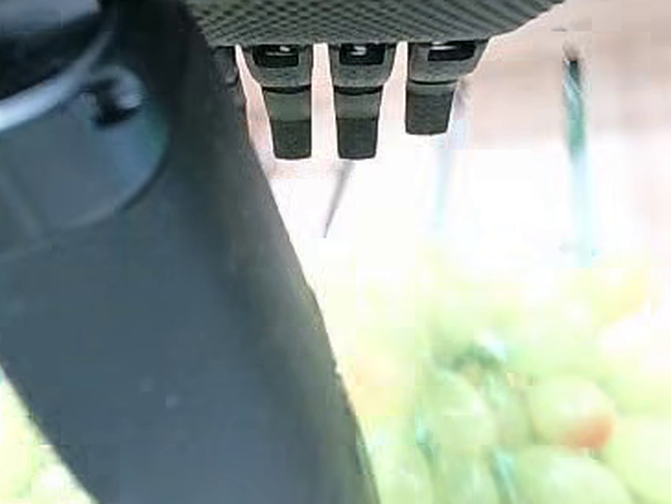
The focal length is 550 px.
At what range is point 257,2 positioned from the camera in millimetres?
65

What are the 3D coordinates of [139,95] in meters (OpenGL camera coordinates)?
(-0.019, 0.015, -0.051)

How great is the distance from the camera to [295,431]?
2.98 inches

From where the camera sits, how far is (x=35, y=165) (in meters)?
0.048

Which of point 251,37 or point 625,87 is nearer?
point 251,37

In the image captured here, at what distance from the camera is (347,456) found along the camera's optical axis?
0.085m

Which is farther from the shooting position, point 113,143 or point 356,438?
point 356,438

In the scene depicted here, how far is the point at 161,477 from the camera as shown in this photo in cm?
7.2

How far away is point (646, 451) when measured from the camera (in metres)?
0.135

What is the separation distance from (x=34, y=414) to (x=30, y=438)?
101mm

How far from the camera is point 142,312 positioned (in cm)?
6.0

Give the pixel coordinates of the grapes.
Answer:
(576, 477)

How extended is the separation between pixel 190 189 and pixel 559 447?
11.2cm

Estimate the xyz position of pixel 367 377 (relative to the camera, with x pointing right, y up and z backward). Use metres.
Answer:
(0.007, -0.029, -0.133)

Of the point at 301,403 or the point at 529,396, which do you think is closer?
the point at 301,403

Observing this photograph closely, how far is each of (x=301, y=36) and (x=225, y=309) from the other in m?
0.043

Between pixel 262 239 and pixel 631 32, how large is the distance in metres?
0.292

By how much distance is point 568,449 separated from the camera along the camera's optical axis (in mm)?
134
